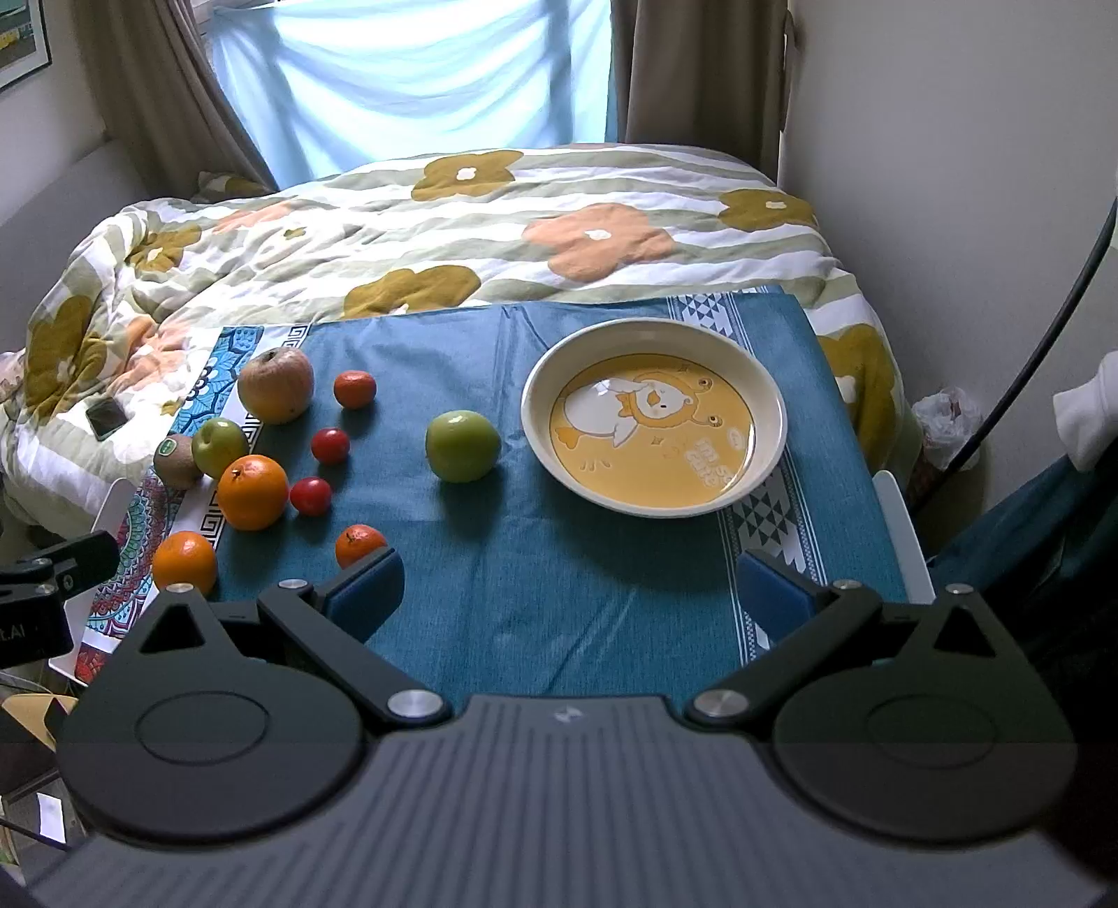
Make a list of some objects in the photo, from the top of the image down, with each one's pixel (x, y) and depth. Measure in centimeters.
- brown curtain: [708, 74], 122.1 cm
- floral striped blanket: [127, 334], 81.6 cm
- pale red apple: [276, 386], 39.4 cm
- small red tomato: [353, 389], 42.0 cm
- white plastic bag: [948, 418], 73.5 cm
- yellow cartoon basin: [657, 418], 40.8 cm
- green apple: [219, 442], 36.1 cm
- green apple: [462, 445], 35.4 cm
- small red tomato: [330, 446], 38.5 cm
- brown kiwi: [174, 464], 36.2 cm
- orange fruit: [252, 492], 33.1 cm
- small red tomato: [311, 496], 35.3 cm
- orange fruit: [356, 541], 31.8 cm
- orange fruit: [184, 557], 29.3 cm
- blue tablecloth: [517, 583], 32.6 cm

